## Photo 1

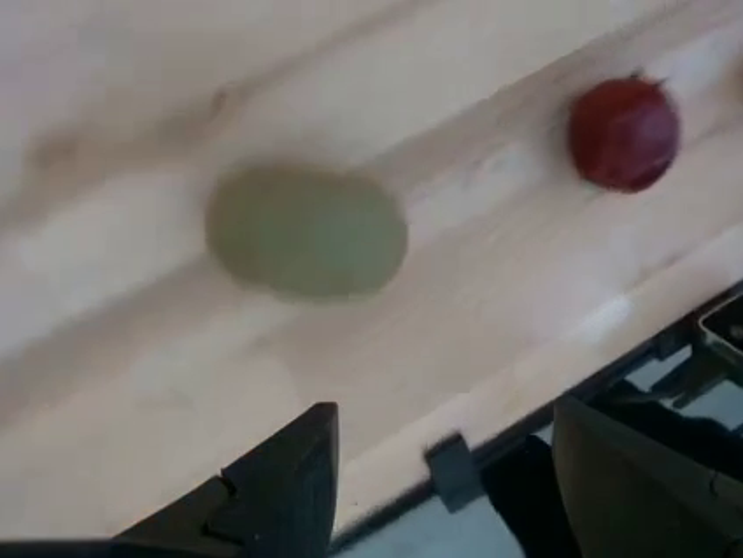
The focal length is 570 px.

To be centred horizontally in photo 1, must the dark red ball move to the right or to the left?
Left.
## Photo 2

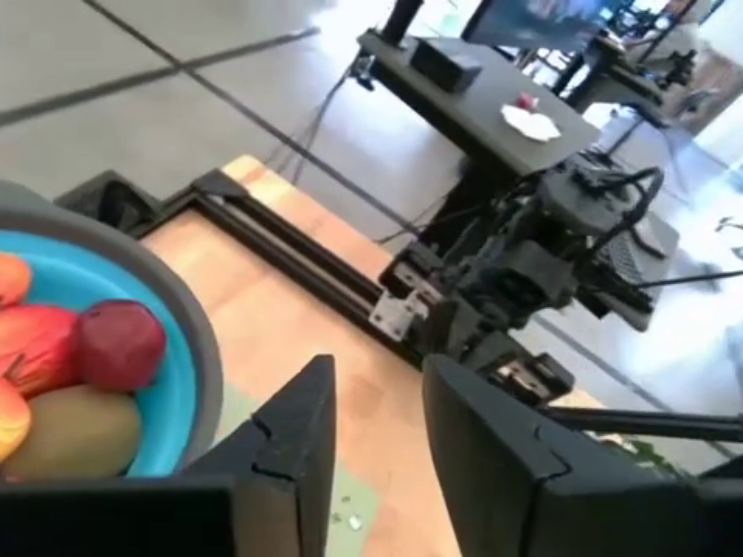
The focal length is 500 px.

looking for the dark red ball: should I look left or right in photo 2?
Left.
